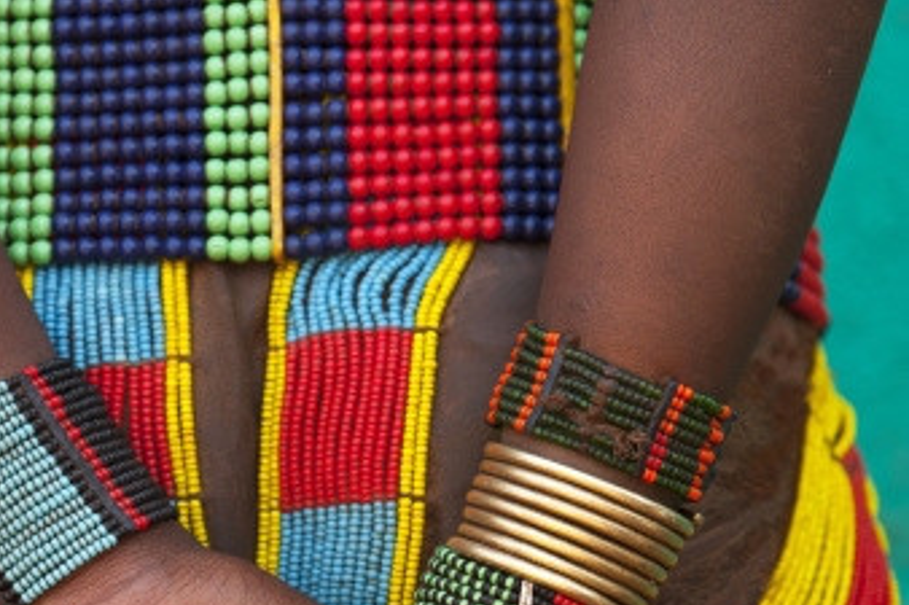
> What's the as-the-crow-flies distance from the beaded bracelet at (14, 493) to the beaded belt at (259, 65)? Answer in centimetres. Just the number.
16.1
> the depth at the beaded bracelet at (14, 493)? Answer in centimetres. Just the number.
94.9
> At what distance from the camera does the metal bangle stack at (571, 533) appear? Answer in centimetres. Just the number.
94.4
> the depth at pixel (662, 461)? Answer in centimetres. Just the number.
95.2
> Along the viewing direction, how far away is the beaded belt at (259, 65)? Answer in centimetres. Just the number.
102.2
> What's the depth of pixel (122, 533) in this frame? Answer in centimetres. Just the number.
94.5
